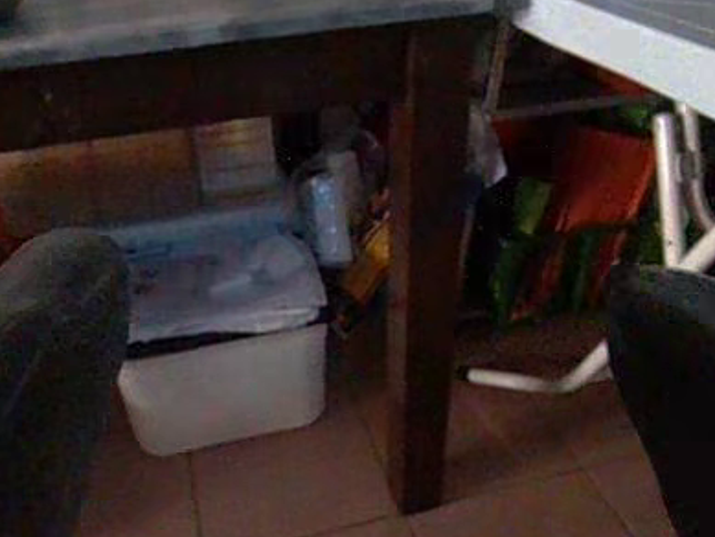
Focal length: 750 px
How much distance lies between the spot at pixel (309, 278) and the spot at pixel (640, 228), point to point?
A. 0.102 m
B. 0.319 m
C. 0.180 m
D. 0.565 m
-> D
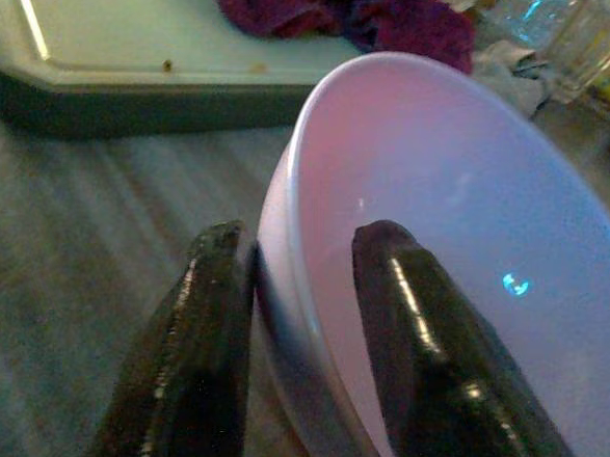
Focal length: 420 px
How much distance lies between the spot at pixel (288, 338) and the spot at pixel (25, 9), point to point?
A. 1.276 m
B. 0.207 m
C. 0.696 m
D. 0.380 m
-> B
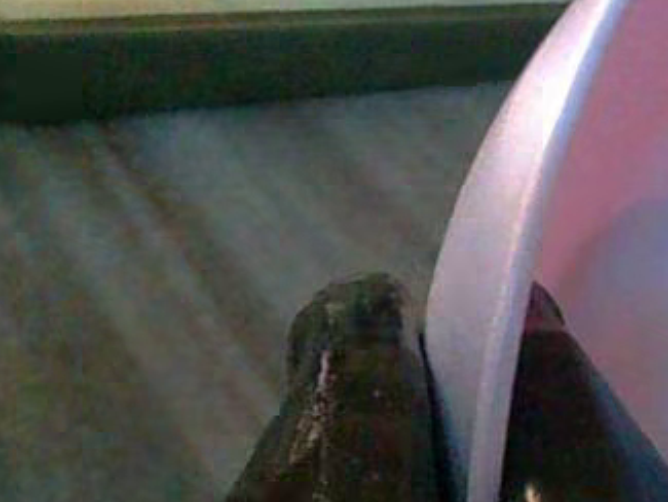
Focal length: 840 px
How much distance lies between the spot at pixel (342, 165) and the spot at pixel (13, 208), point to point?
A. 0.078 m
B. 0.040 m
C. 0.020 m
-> A
